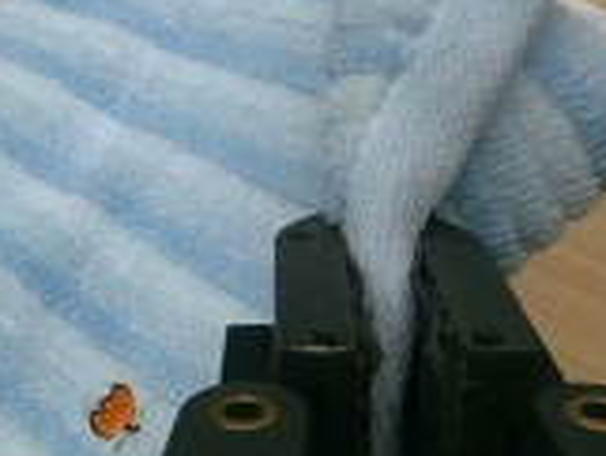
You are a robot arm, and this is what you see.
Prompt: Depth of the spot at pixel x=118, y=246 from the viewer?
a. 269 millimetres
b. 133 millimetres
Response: b

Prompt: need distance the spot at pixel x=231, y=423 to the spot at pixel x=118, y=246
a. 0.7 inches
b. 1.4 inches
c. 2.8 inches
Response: c

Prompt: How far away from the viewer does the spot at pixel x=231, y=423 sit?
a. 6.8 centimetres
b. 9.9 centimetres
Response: a

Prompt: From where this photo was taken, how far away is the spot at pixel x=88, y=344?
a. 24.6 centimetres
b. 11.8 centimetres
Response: b

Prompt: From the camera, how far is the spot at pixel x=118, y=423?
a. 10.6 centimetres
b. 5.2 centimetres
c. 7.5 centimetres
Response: a

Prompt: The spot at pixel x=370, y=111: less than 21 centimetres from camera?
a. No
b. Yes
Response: b

